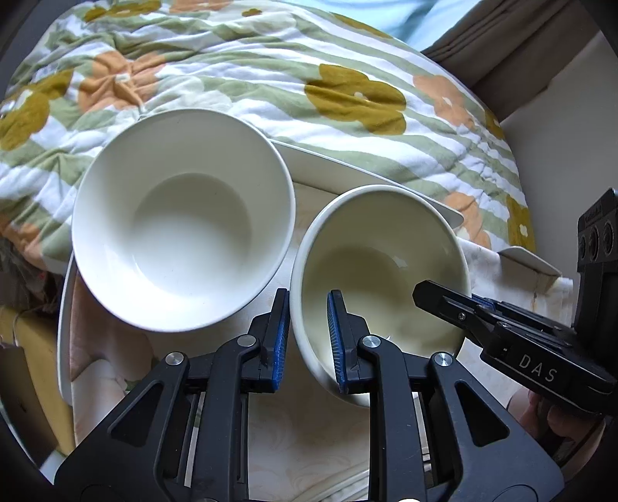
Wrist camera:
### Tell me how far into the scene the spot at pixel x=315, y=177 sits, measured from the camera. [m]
Approx. 0.158 metres.

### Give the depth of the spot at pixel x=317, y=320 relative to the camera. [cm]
Approx. 13.2 centimetres.

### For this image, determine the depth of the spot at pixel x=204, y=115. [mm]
Approx. 104 millimetres.

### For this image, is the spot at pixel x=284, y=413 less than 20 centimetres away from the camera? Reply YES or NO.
YES.

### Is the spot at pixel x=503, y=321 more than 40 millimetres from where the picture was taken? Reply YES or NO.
YES.

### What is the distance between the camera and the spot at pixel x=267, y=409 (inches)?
Approx. 4.7 inches.

